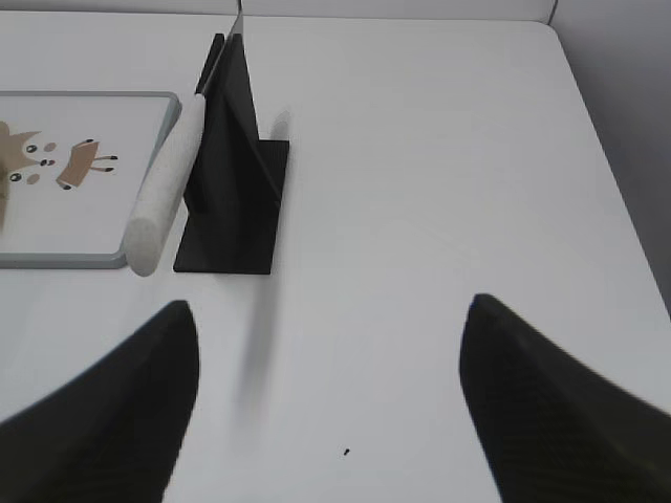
[request] Is the handle located at x=152, y=217 leftward or rightward of the gripper?
[reply] left
[request] What is the distance between the camera and the handle located at x=152, y=217?
[reply] 10.1 inches
